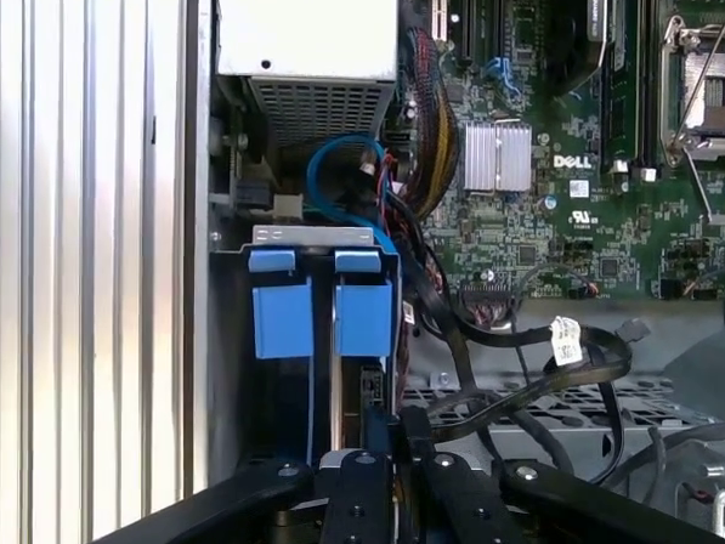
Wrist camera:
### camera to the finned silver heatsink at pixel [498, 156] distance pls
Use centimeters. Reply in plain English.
The finned silver heatsink at pixel [498, 156] sits 31.1 centimeters from the camera.

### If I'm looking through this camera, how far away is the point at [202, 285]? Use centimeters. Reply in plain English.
The depth of the point at [202, 285] is 16.0 centimeters.

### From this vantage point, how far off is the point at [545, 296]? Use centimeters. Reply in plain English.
By my estimate, the point at [545, 296] is 32.2 centimeters from the camera.

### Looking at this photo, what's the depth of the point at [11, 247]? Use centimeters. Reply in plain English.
Along the camera's viewing axis, the point at [11, 247] is 31.3 centimeters out.

